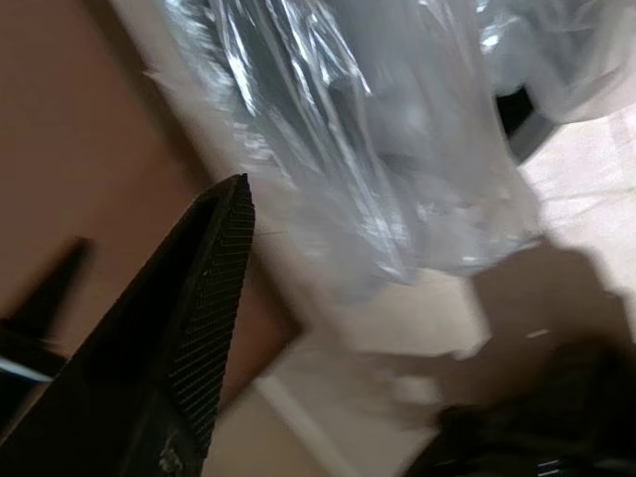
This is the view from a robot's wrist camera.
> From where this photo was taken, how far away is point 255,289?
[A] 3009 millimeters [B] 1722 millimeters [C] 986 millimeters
[C]
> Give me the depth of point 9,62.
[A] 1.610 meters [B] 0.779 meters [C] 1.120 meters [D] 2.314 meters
[B]
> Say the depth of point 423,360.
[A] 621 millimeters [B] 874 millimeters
[B]
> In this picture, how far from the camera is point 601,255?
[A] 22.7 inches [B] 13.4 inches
[A]
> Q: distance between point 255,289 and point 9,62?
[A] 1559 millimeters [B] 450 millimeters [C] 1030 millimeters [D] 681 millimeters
[B]
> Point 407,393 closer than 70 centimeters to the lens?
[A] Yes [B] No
[B]
